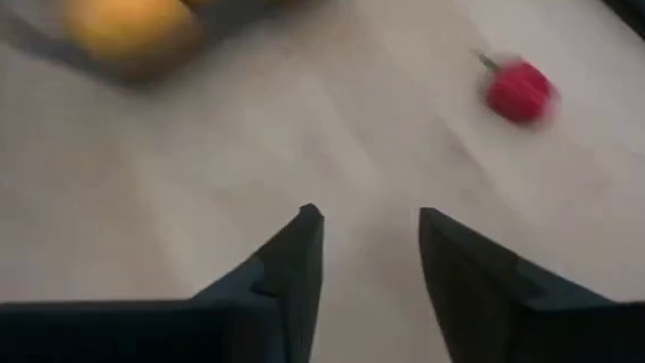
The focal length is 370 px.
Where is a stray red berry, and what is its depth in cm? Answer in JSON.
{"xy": [519, 89], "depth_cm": 19.3}
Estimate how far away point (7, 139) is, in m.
0.289
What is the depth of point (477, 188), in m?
0.204
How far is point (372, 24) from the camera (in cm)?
24.3
